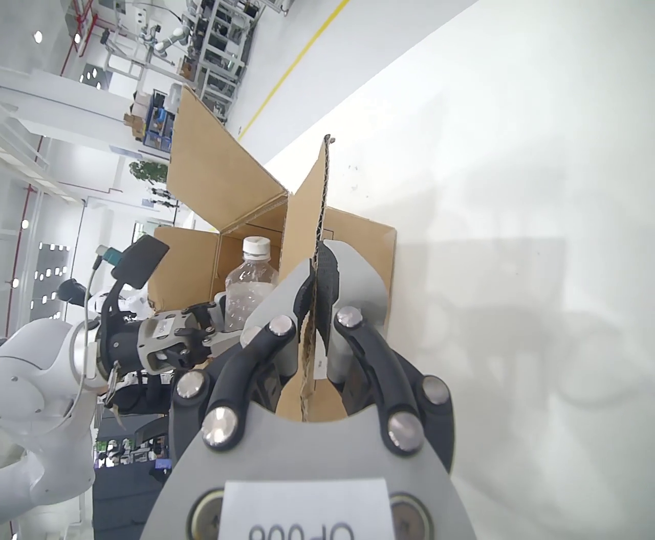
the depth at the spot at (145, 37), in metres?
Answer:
3.753 m
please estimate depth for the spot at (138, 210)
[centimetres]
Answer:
717.1 cm
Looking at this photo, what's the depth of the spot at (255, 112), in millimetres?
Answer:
3222 mm
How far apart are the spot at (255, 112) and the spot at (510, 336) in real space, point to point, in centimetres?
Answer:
377.4 cm
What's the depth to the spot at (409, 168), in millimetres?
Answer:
315 mm
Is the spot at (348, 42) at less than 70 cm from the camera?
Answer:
no
